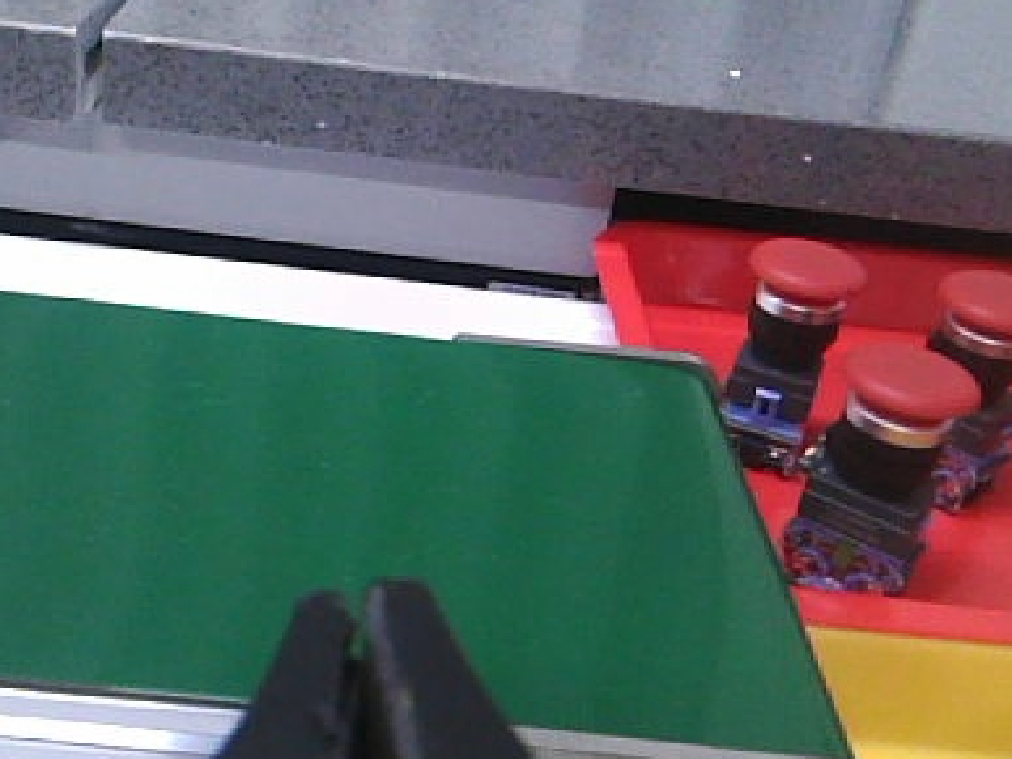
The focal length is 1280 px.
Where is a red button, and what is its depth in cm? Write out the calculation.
Position in the image: (811, 273)
Edges: (752, 256), (860, 287)
Size in pixels = sqrt((860 - 752)^2 + (287 - 256)^2) = 112 px
Actual size: about 3.5 cm
Depth = focal length * actual size / size in pixels = 1280 * 3.5 / 112 = 40.0 cm
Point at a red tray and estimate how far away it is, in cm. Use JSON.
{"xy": [675, 281], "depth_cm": 55.1}
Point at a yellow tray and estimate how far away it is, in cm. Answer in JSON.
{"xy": [989, 744], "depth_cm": 34.5}
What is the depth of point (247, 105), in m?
0.518
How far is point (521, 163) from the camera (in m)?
0.523
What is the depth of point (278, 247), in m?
0.568
